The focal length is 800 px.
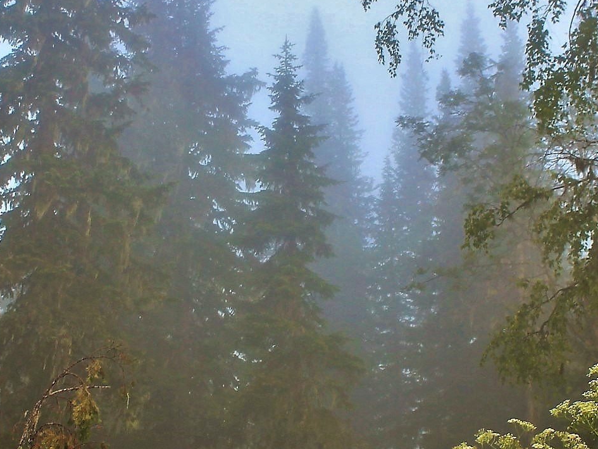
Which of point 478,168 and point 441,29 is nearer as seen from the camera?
point 441,29

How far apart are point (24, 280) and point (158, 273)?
397 cm

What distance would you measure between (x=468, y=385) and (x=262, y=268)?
7.89 m

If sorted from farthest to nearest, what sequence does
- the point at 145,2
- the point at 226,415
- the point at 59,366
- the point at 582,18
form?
1. the point at 145,2
2. the point at 226,415
3. the point at 59,366
4. the point at 582,18

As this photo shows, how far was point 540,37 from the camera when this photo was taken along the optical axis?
9.76 meters

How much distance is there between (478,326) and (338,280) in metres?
11.3

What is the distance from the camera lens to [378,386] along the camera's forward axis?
3199cm

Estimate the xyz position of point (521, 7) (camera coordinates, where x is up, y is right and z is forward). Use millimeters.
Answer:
(2594, 2600, 10213)

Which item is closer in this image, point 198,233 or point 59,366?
point 59,366

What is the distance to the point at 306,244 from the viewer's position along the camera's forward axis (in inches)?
924

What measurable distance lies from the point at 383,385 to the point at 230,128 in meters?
12.0

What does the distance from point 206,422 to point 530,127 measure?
486 inches

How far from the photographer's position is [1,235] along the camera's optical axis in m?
18.4

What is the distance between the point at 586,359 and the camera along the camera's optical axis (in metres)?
20.2

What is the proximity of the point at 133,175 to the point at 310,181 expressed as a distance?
227 inches

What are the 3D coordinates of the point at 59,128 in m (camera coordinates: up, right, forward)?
(2.40, -6.03, 19.56)

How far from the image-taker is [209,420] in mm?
22840

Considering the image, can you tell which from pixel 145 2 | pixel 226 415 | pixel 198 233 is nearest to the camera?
pixel 226 415

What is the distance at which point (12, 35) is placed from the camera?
20.2 meters

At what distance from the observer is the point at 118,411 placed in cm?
1598

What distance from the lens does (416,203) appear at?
36826 mm

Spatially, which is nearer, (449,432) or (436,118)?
(449,432)

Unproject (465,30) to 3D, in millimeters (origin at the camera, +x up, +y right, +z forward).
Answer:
(10587, 8830, 46108)
